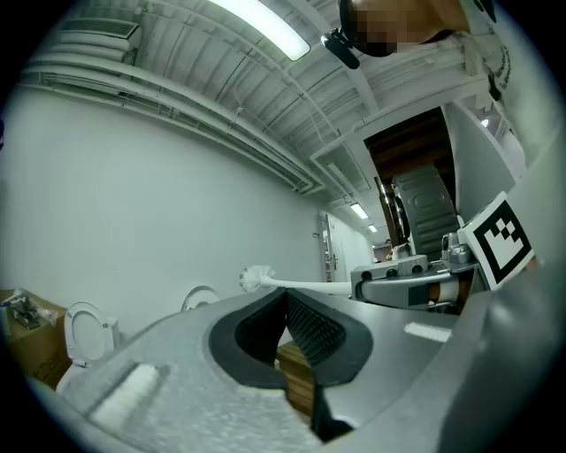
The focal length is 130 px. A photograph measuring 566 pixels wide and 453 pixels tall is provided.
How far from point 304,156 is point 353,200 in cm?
159.5

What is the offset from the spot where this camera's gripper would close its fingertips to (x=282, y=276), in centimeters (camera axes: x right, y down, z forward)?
(-2.5, 60.9, 151.9)

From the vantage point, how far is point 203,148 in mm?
1257

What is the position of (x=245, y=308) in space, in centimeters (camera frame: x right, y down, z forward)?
(-2.4, 5.2, 7.2)

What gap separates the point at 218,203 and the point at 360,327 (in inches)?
55.80

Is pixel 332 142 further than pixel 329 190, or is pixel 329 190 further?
pixel 329 190

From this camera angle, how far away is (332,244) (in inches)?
103.29

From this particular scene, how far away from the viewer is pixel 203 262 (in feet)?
3.348

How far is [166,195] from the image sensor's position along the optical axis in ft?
2.988

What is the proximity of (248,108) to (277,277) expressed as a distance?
6.844 feet

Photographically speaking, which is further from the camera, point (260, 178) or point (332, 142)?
point (260, 178)

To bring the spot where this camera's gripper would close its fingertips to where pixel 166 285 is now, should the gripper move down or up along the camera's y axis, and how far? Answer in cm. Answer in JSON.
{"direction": "down", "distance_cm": 40.4}

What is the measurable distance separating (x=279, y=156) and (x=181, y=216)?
1320 mm

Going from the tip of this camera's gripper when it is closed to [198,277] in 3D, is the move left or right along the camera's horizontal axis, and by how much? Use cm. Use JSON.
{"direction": "left", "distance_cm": 71.3}

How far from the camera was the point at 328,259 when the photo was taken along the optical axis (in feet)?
8.161

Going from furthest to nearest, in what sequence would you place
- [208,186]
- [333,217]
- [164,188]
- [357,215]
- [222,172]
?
[357,215], [333,217], [222,172], [208,186], [164,188]

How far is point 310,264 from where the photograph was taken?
6.973 ft

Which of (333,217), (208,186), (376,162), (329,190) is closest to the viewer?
(208,186)

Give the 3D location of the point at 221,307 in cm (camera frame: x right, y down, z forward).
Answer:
(-3.9, 5.2, 7.1)

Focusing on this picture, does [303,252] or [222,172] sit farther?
[303,252]

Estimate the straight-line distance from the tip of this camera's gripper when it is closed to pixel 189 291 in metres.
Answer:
1.125

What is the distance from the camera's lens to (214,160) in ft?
4.360

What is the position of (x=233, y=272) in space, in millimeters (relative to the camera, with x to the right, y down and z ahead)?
(-484, 464, 1186)

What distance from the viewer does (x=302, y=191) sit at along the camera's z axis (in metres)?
2.342

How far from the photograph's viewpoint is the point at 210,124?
1.071 metres

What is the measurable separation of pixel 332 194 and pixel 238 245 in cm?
235.6

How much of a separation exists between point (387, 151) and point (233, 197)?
2.174 m
